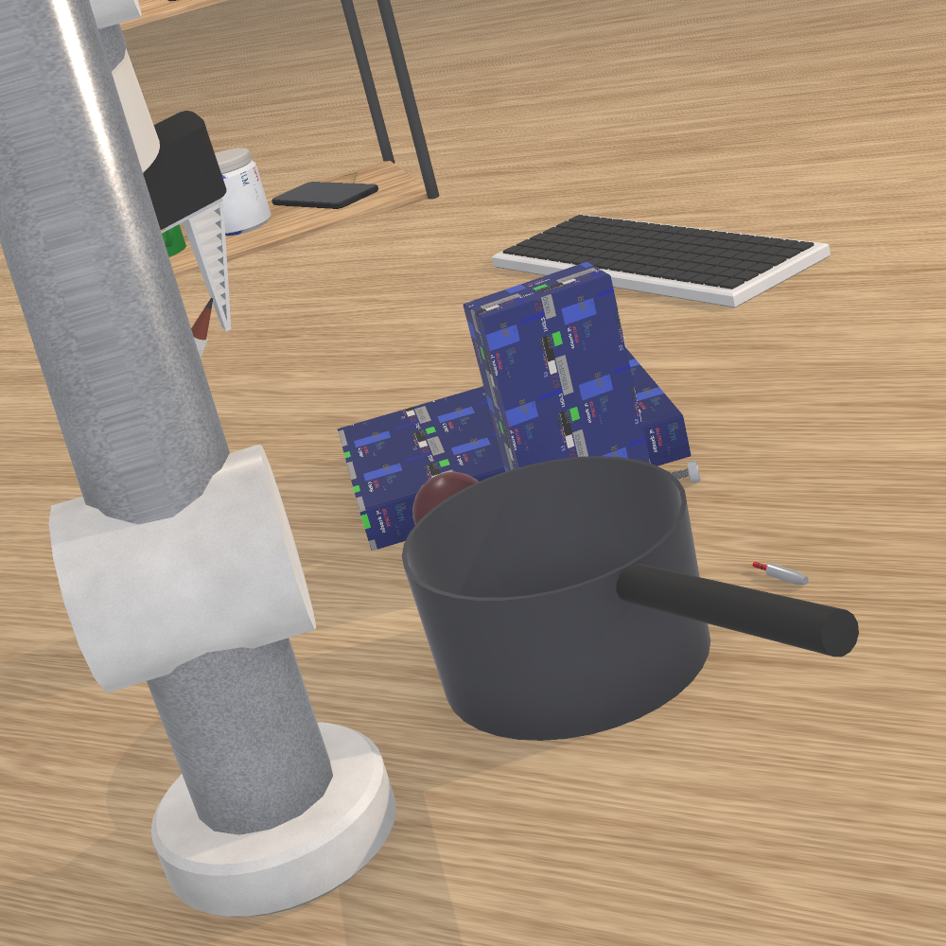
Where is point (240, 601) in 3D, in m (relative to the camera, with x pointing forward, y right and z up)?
(0.765, -0.111, -0.061)

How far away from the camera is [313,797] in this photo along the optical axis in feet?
2.75

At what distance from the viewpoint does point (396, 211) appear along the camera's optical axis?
2.02 m

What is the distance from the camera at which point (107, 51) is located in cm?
94.9

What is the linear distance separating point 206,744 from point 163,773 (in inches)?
6.90

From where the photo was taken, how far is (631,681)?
891 mm

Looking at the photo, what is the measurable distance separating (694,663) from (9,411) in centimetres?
97.7

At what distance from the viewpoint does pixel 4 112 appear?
73.5 cm

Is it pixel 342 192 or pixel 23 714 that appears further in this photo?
pixel 342 192

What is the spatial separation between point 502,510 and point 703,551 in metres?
0.14

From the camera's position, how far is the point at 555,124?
88.23 inches

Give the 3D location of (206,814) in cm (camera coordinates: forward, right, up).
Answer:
(83.7, -14.0, -17.9)

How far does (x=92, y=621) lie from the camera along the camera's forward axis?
757 mm

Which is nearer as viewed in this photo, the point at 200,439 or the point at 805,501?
the point at 200,439

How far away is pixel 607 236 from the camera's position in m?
1.66

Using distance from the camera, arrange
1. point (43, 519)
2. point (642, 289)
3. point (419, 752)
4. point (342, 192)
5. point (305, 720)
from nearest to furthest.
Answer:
point (305, 720) < point (419, 752) < point (43, 519) < point (642, 289) < point (342, 192)

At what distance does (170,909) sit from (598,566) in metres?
0.35

